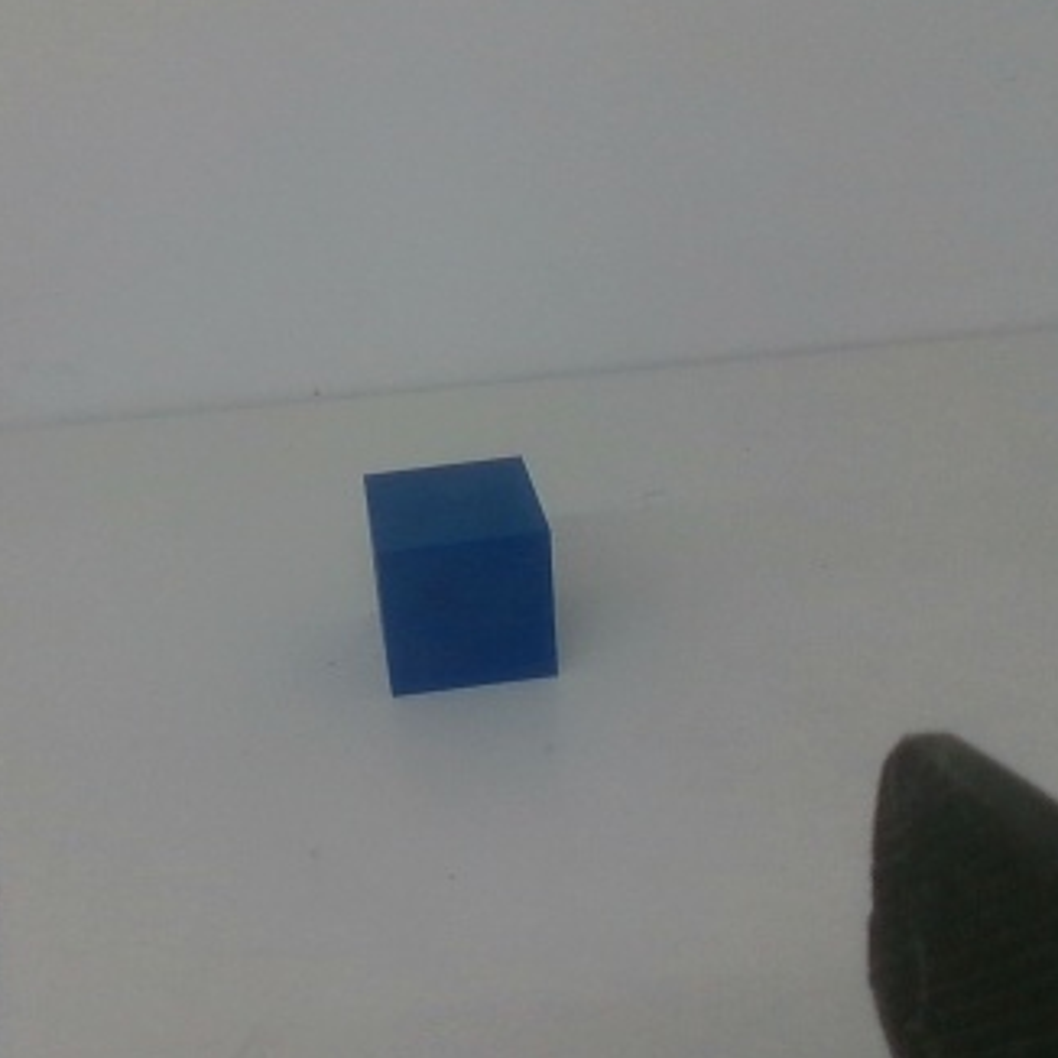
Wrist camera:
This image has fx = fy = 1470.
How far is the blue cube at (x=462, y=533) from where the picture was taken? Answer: 16.3 inches
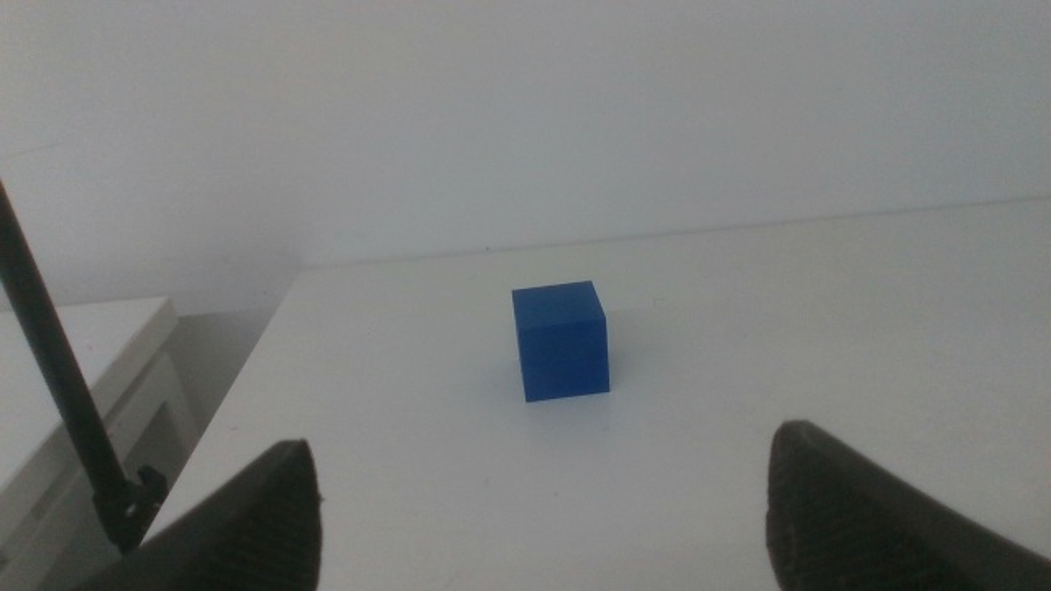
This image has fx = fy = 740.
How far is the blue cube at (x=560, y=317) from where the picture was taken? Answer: 16.4 inches
